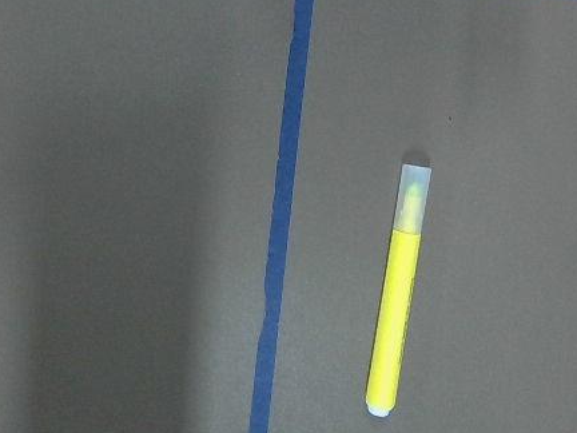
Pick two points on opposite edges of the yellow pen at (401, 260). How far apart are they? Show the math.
Real span ≈ 13.8 cm
Edges: (377, 416), (417, 166)
Span in pixels = √((417 - 377)² + (416 - 166)²) = 253 px
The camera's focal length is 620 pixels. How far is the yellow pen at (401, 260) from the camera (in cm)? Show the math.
Distance = focal length · real span / span in pixels = 620 · 13.8 / 253 = 33.8 cm
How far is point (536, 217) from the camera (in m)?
0.341
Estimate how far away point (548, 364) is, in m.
0.344
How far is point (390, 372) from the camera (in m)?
0.335
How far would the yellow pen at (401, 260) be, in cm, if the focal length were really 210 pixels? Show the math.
Distance = focal length · real span / span in pixels = 210 · 13.8 / 253 = 11.5 cm
